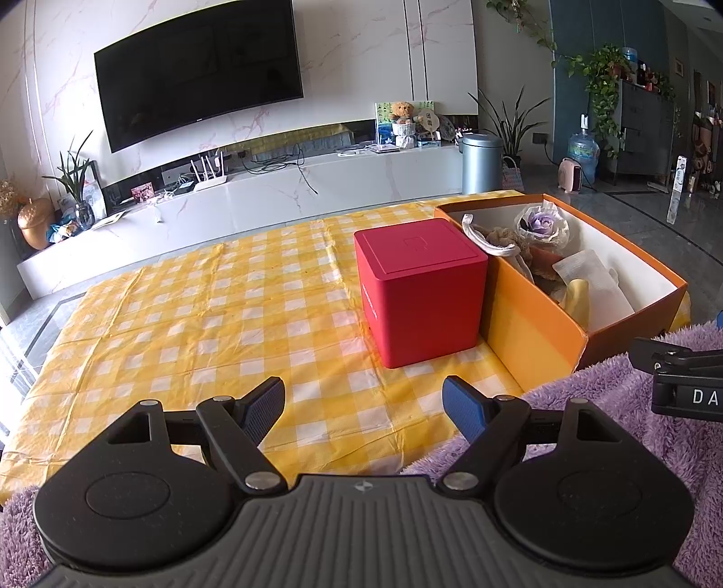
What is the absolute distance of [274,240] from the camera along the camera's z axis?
68.7 centimetres

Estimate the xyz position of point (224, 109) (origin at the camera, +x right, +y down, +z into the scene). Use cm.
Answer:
(-77.8, -108.3, 155.3)

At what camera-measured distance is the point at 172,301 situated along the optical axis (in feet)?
1.760

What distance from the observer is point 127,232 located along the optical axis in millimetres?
1605

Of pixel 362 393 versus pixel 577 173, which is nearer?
pixel 362 393

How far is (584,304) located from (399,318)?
19.8 cm

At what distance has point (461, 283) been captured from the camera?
13.03 inches

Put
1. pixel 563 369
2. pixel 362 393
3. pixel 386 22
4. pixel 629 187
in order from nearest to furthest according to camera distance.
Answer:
1. pixel 563 369
2. pixel 362 393
3. pixel 386 22
4. pixel 629 187

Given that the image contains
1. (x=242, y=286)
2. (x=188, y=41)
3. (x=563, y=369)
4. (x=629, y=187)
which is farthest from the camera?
(x=629, y=187)

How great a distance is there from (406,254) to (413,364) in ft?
0.410

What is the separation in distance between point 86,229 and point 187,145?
842 mm

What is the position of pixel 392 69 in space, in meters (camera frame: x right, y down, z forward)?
(0.172, -1.439, 1.720)

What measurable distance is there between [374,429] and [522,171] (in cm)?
258.7

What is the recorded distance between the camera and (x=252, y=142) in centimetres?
179.8

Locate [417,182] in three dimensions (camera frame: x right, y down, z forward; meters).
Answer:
(0.321, -0.729, 1.938)

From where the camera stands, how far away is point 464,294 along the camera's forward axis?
0.340 m

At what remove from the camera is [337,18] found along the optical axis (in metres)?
1.456

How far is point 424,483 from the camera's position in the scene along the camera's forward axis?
6.1cm

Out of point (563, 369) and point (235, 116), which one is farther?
point (235, 116)

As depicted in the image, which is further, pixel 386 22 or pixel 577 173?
pixel 577 173

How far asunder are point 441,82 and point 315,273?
1969 mm

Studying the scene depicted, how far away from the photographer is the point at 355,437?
307 millimetres

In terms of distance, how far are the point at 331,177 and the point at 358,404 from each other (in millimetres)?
1676
